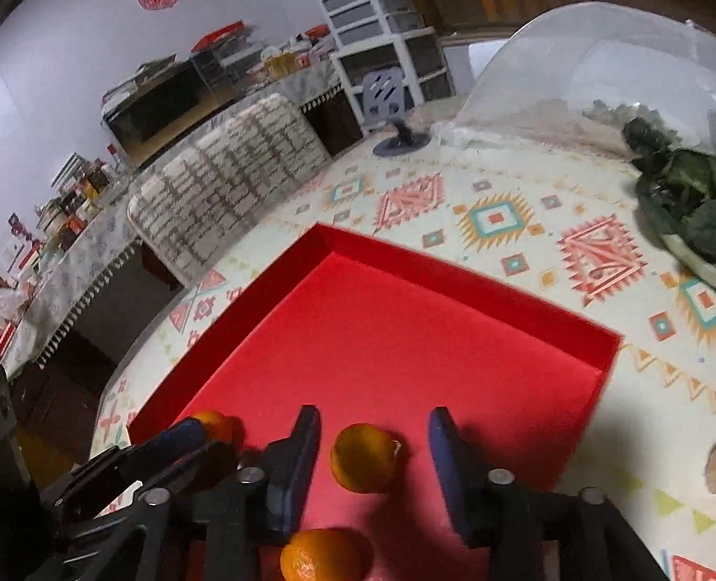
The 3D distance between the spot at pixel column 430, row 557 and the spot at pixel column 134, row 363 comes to 0.36 meters.
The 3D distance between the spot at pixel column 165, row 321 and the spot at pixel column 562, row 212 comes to 0.42 meters.
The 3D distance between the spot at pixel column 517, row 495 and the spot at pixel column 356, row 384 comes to 0.13 meters.
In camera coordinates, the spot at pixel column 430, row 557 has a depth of 0.10 meters.
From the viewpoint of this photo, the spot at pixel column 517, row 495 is 0.06 meters away.
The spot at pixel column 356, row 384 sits 0.18 meters from the camera.
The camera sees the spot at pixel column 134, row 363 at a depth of 0.31 meters.
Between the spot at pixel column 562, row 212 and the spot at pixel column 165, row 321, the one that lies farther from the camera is the spot at pixel column 165, row 321.
